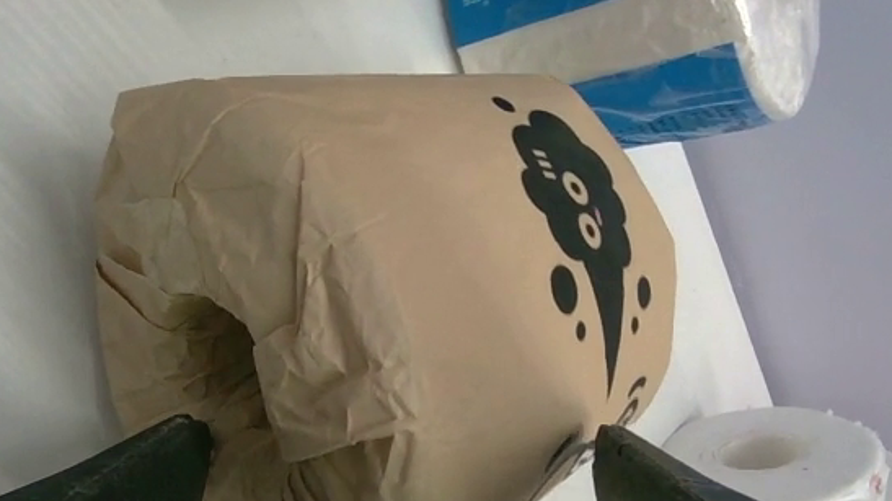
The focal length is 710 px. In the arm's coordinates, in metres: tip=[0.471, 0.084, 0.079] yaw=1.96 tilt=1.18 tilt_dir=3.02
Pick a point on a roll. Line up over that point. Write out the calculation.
Roll: pixel (798, 459)
Where the gripper would land: (397, 435)
Error right in the picture ≈ 0.289 m
Error up in the picture ≈ -0.023 m
Picture right, in the arm's axes = (cos(yaw), sin(yaw)) = (cos(1.96), sin(1.96)) = (-0.379, 0.925)
Picture up, in the arm's axes = (-sin(yaw), cos(yaw)) = (-0.925, -0.379)
Move = error right * picture right + error up * picture up = 0.289 * (-0.379, 0.925) + (-0.023) * (-0.925, -0.379) = (-0.088, 0.276) m
New position = tip + move = (0.471, 0.084) + (-0.088, 0.276) = (0.383, 0.360) m
Distance to move = sqrt((-0.088)^2 + 0.276^2) = 0.290 m
Lined up before moving (within 0.02 m)? 0.290 >= 0.02, so no
